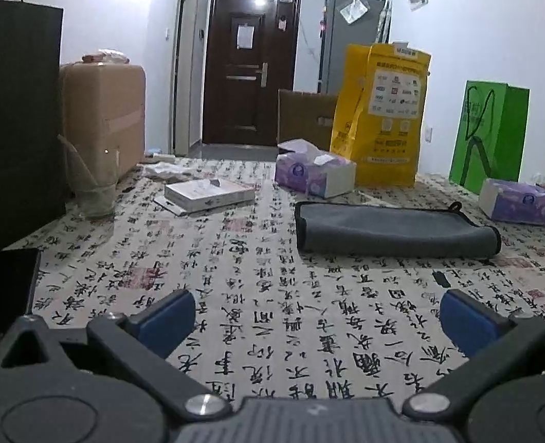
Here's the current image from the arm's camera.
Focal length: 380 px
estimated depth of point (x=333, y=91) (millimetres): 3198
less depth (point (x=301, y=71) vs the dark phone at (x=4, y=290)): dark phone at (x=4, y=290)
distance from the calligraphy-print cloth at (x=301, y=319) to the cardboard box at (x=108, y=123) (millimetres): 477
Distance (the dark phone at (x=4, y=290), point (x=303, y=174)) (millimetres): 544
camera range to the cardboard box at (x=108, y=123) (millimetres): 606
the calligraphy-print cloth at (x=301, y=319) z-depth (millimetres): 352
